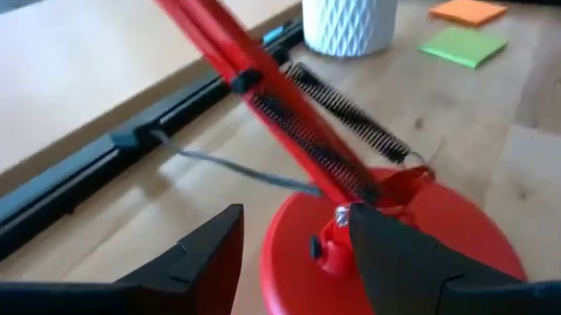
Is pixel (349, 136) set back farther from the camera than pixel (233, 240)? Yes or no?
yes
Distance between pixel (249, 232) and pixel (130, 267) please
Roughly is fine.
8cm
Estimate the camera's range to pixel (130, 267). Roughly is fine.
21cm
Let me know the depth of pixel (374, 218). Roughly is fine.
9cm
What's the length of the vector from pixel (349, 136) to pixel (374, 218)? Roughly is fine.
21cm
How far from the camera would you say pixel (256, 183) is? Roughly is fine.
26cm
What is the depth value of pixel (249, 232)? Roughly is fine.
22cm
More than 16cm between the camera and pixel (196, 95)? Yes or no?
yes
